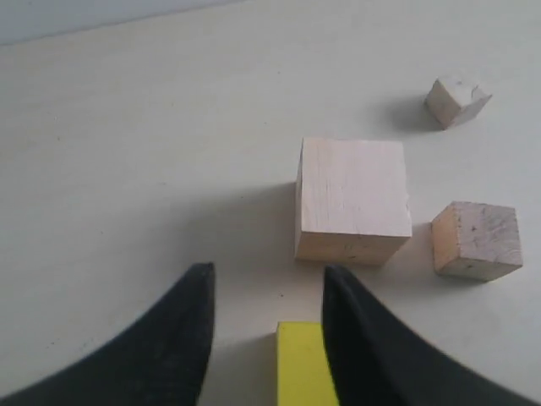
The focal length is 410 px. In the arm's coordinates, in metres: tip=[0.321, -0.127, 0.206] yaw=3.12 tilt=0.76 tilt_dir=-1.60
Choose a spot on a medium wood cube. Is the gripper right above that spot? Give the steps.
Medium wood cube: pixel (353, 219)
Where the gripper would land: (266, 337)
Offset right in the image ≈ 0.061 m
Offset up in the image ≈ 0.075 m
Image right, in the arm's axes = (cos(yaw), sin(yaw)) = (cos(3.12), sin(3.12)) = (-1.000, 0.022)
Image up, in the arm's axes = (-sin(yaw), cos(yaw)) = (-0.022, -1.000)
Move = offset right × image right + offset up × image up = 0.061 × (-1.000, 0.022) + 0.075 × (-0.022, -1.000) = (-0.063, -0.074) m
Goal = tip + move = (0.321, -0.127) + (-0.063, -0.074) = (0.258, -0.201) m
Length of the move = √((-0.063)² + (-0.074)²) = 0.097 m
Lined up (within 0.02 m)? 0.097 ≥ 0.02, so no
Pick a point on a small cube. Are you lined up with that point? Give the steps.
Small cube: pixel (476, 240)
Where the gripper would land: (266, 337)
Offset right in the image ≈ 0.161 m
Offset up in the image ≈ 0.069 m
Image right, in the arm's axes = (cos(yaw), sin(yaw)) = (cos(3.12), sin(3.12)) = (-1.000, 0.022)
Image up, in the arm's axes = (-sin(yaw), cos(yaw)) = (-0.022, -1.000)
Move = offset right × image right + offset up × image up = 0.161 × (-1.000, 0.022) + 0.069 × (-0.022, -1.000) = (-0.163, -0.065) m
Goal = tip + move = (0.321, -0.127) + (-0.163, -0.065) = (0.158, -0.192) m
Length of the move = √((-0.163)² + (-0.065)²) = 0.175 m
Lined up (within 0.02 m)? 0.175 ≥ 0.02, so no
